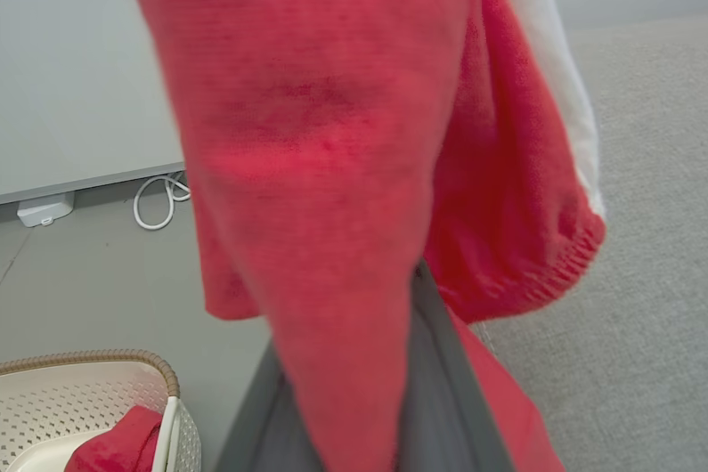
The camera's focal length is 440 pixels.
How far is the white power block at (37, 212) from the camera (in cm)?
80.9
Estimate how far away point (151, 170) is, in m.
0.831
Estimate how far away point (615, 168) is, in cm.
28.4
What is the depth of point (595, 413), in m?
0.191
